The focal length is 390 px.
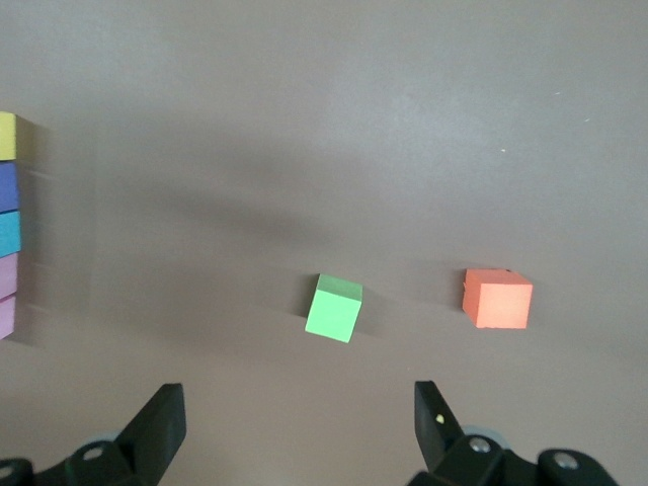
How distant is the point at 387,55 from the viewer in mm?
464

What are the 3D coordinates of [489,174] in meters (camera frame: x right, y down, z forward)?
(0.207, -0.089, 0.495)

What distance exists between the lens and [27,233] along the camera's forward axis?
1.796 ft

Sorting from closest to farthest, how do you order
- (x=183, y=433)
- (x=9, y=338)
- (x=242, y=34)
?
(x=183, y=433) → (x=242, y=34) → (x=9, y=338)

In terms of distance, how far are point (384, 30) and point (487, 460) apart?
472mm

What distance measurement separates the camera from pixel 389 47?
0.461 metres

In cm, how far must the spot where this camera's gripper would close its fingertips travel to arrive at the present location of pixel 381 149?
38.4

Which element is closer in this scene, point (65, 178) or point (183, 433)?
point (183, 433)

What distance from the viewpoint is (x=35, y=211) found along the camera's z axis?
1.765 feet

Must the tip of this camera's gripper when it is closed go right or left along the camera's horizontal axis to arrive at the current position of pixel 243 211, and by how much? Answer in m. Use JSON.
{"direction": "left", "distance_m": 0.100}

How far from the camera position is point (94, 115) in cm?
49.9

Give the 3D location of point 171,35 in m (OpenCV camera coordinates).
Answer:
(-0.187, -0.252, 0.470)

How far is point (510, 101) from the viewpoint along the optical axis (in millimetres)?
470

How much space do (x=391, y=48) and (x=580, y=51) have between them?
219 mm

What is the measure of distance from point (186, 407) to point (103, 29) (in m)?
0.538

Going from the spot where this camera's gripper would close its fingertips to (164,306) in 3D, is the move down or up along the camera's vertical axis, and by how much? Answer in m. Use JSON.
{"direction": "down", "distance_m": 0.030}

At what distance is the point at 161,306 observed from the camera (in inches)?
22.32

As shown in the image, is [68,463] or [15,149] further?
[15,149]

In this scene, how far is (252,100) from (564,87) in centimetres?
37.7

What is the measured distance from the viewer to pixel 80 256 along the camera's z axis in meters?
0.553

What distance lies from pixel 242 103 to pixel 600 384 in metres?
0.635

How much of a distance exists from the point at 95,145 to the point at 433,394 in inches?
21.16

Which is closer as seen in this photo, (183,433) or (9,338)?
(183,433)

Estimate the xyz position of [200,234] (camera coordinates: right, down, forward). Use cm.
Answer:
(-17.1, -1.4, 53.5)

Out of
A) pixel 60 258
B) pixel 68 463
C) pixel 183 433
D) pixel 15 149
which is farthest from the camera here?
pixel 60 258

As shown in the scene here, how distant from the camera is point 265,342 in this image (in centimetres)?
57.4

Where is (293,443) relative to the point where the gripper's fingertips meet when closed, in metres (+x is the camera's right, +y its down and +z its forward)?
(-0.042, 0.258, 0.456)
